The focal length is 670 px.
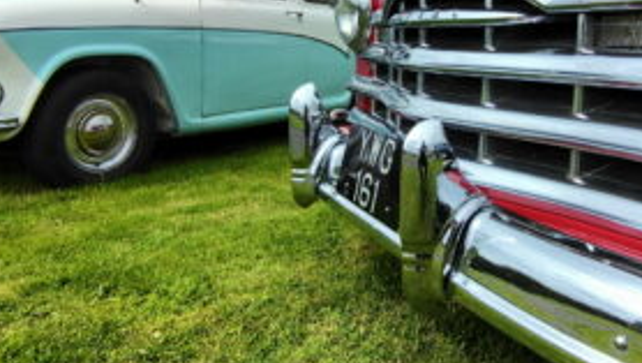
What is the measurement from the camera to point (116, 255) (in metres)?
2.84

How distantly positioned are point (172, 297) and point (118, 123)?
6.34ft

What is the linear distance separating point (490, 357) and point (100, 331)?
1.18 metres

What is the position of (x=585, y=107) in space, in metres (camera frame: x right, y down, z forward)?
(0.57, -0.16, 1.37)

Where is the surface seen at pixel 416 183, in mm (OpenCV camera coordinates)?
(220, 4, 1501)

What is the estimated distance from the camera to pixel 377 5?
2.25 meters

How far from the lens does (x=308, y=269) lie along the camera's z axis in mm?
2570

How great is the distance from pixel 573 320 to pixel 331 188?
3.44 ft

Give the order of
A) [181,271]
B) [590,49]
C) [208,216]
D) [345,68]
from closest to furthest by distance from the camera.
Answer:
[590,49] → [181,271] → [208,216] → [345,68]

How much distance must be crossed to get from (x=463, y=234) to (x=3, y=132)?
2.90 meters

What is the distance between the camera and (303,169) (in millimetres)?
2253

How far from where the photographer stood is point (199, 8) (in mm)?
4226

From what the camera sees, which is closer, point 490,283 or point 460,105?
point 490,283

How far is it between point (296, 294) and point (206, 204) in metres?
1.28

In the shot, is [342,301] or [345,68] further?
[345,68]

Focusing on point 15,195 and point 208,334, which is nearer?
point 208,334

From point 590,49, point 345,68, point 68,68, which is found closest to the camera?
point 590,49

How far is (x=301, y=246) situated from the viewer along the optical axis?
2.81 metres

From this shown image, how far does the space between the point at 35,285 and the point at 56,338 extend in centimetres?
48

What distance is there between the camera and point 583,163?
1.44m

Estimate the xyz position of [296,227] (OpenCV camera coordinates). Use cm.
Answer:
(-9, 20, 304)

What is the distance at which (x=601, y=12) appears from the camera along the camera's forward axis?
127cm

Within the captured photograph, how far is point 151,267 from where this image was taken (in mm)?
2694
